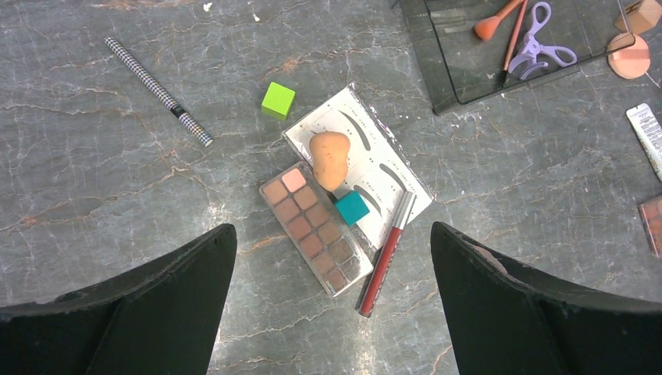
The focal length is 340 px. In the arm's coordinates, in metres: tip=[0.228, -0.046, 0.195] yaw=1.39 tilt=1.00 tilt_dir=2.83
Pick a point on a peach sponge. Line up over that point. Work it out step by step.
Peach sponge: at (329, 158)
Where the gripper would land: (297, 226)
Gap right in the picture ≈ 0.026 m
Gap up in the picture ≈ 0.062 m
Picture right, in the arm's axes = (cos(yaw), sin(yaw)) = (cos(1.39), sin(1.39)) = (0.180, 0.984)
Picture up, in the arm's axes = (-sin(yaw), cos(yaw)) = (-0.984, 0.180)
Move = gap right * picture right + gap up * picture up = 0.026 * (0.180, 0.984) + 0.062 * (-0.984, 0.180) = (-0.056, 0.037) m
New position = tip + move = (0.228, -0.046) + (-0.056, 0.037) = (0.172, -0.009) m
Distance to move = sqrt((-0.056)^2 + 0.037^2) = 0.067 m
Lined up already (within 0.02 m)? 0.067 >= 0.02, so no
